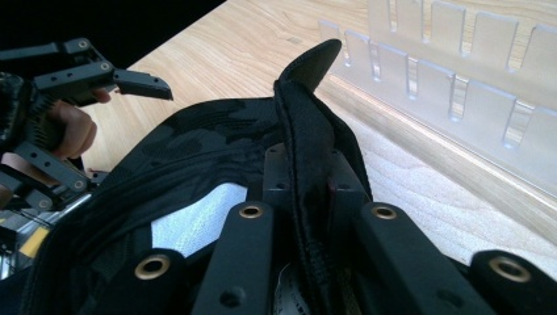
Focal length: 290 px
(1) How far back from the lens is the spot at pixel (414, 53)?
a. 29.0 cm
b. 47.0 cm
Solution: a
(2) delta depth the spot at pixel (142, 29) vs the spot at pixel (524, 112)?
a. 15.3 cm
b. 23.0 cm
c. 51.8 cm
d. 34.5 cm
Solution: c
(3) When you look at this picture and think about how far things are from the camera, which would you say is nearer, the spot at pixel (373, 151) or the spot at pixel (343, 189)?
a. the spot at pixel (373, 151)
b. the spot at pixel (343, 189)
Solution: b
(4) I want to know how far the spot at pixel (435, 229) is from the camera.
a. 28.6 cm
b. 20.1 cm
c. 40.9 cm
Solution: b
